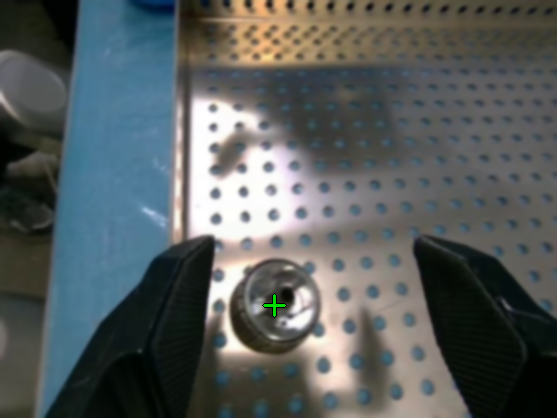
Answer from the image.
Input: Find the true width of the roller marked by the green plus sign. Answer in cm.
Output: around 3.3 centimeters
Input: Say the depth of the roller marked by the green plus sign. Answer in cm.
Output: around 13.0 centimeters
